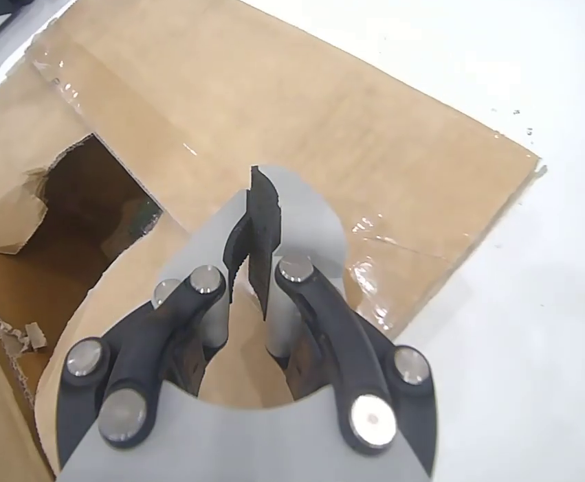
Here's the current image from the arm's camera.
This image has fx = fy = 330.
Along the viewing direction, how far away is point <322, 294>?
Around 0.084 metres.
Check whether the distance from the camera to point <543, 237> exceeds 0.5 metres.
No
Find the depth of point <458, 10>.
Estimated at 0.323 metres.
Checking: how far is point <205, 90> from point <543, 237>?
Somewhere around 0.278 metres.
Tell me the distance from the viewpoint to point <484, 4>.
Depth: 0.319 metres.
